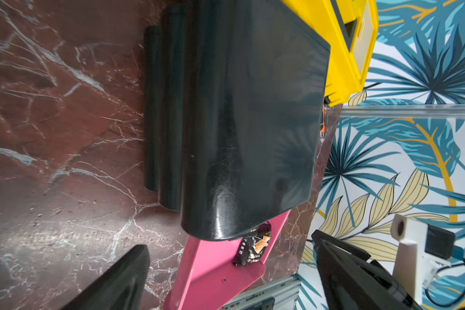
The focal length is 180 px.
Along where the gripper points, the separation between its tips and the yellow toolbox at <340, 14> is 23.7 cm.
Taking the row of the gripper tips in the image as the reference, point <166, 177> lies above it.
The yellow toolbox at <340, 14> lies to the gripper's right.
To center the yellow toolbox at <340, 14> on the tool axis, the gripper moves 15.0 cm right and 13.4 cm up.
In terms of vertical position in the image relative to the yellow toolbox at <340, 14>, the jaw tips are further down.
